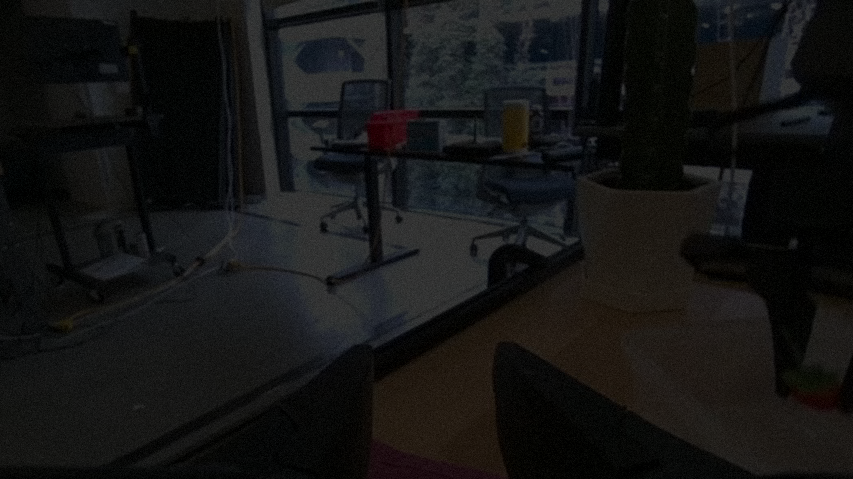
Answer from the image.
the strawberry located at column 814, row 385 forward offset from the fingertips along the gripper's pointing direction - 0.158 m
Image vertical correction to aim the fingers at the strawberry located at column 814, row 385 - Down
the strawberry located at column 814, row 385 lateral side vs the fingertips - Right
